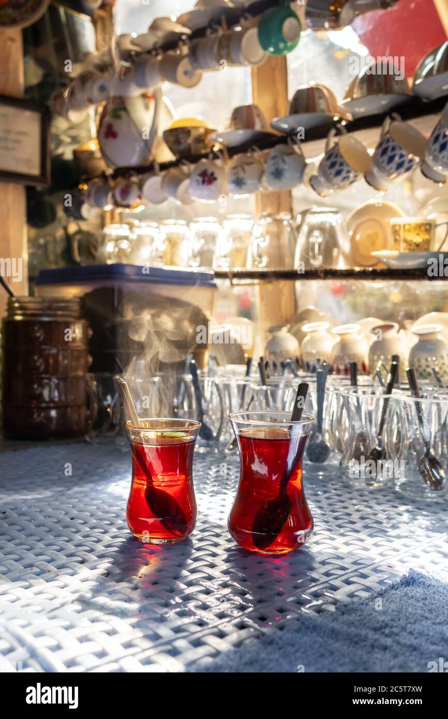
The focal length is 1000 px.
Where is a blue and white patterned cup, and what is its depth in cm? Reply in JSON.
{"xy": [396, 153], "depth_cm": 102.4}
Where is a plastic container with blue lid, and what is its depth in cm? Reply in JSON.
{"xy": [132, 304], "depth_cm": 110.3}
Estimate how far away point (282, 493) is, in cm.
68.6
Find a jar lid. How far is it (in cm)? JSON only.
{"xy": [43, 308], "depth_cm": 106.5}
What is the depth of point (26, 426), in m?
1.05
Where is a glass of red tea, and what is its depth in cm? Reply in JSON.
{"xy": [271, 481], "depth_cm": 69.0}
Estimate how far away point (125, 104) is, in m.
1.38
